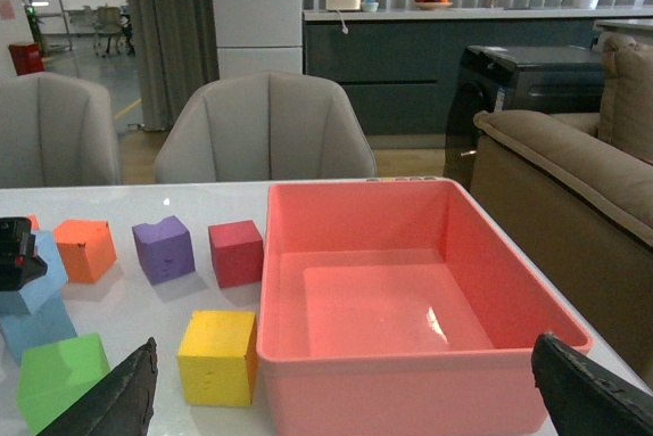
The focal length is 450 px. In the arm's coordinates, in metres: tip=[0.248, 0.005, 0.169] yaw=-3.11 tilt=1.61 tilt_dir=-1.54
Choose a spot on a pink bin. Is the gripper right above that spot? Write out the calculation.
Pink bin: at (406, 313)
Going straight down, the gripper lands: below the picture
Error right in the picture: about 0.118 m
Error up in the picture: about 0.349 m
Picture right, in the arm's axes = (cos(yaw), sin(yaw)) = (cos(-3.11), sin(-3.11)) = (-1.000, -0.032)
Picture up, in the arm's axes = (-sin(yaw), cos(yaw)) = (0.032, -1.000)
Move = error right * picture right + error up * picture up = 0.118 * (-1.000, -0.032) + 0.349 * (0.032, -1.000) = (-0.107, -0.353) m
Goal = tip + move = (0.248, 0.005) + (-0.107, -0.353) = (0.141, -0.348) m
Length of the move = sqrt((-0.107)^2 + (-0.353)^2) = 0.369 m
Lined up (within 0.02 m)? 0.369 >= 0.02, so no
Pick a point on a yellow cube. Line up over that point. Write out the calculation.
Yellow cube: at (216, 353)
Going straight down, the gripper lands: below the picture
Error right in the picture: about -0.076 m
Error up in the picture: about 0.218 m
Picture right, in the arm's axes = (cos(yaw), sin(yaw)) = (cos(-3.11), sin(-3.11)) = (-1.000, -0.032)
Picture up, in the arm's axes = (-sin(yaw), cos(yaw)) = (0.032, -1.000)
Move = error right * picture right + error up * picture up = -0.076 * (-1.000, -0.032) + 0.218 * (0.032, -1.000) = (0.083, -0.216) m
Goal = tip + move = (0.248, 0.005) + (0.083, -0.216) = (0.331, -0.211) m
Length of the move = sqrt(0.083^2 + (-0.216)^2) = 0.231 m
Already lined up (within 0.02 m)? 0.231 >= 0.02, so no
